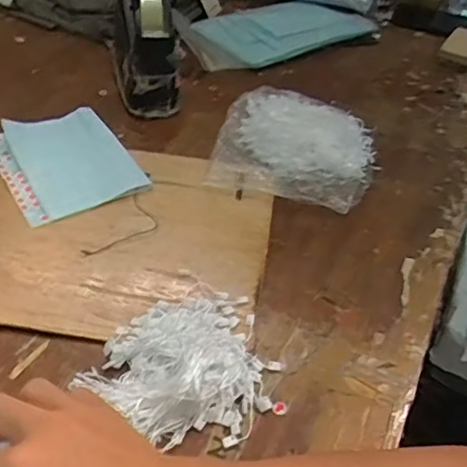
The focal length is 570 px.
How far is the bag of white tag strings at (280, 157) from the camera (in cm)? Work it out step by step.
Endpoints: (218, 133), (373, 168)
True size ≈ 17.5 cm
Size in the image = √((373 - 218)² + (168 - 133)²) = 159 px
Depth = focal length · true size / size in the image = 570 · 17.5 / 159 = 62.7 cm
